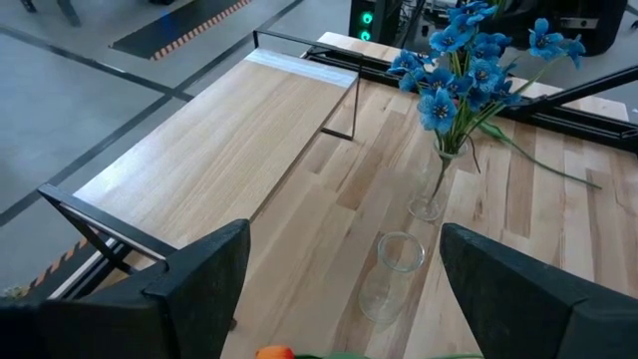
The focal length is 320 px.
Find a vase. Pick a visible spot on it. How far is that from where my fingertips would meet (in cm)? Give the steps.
Where the fingertips would meet: at (350, 238), depth ≈ 11.0 cm
Vase: at (400, 248), depth ≈ 36.0 cm
Ahead = object depth − fingertip depth = 36.0 − 11.0 = 25.0 cm
Right of the fingertips ≈ 7.8 cm
Down from the fingertips ≈ 5.5 cm
Straight-line distance = √(ahead² + right² + down²) = √(25.0² + 7.8² + 5.5²) = 26.8 cm
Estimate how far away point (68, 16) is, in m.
2.716
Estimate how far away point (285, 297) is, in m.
0.438
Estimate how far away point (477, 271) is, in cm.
8.7
